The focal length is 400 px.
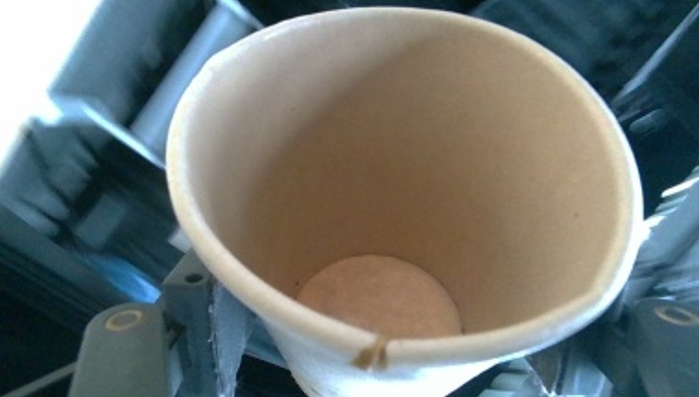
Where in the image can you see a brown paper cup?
(397, 215)

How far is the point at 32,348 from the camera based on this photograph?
112.6cm

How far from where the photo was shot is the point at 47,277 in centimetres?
114.5

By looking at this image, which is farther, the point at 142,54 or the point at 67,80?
the point at 142,54

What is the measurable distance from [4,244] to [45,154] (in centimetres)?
69.5

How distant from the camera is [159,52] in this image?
188.2cm

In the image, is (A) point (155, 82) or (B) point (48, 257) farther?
(A) point (155, 82)

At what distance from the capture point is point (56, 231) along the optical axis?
1665 millimetres

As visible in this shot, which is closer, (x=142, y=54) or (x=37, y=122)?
(x=37, y=122)

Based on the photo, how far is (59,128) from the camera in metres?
1.66

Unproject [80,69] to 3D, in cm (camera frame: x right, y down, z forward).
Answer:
(-105.0, -50.4, 152.9)

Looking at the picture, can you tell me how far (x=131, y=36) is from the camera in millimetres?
1701

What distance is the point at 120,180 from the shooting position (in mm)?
1861

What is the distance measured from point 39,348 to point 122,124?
1.10 metres

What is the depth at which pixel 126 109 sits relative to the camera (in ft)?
6.20

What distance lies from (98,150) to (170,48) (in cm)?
59.3

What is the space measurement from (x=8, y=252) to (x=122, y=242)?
2.299 ft

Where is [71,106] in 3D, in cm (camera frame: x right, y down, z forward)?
(-116.6, -38.7, 163.9)
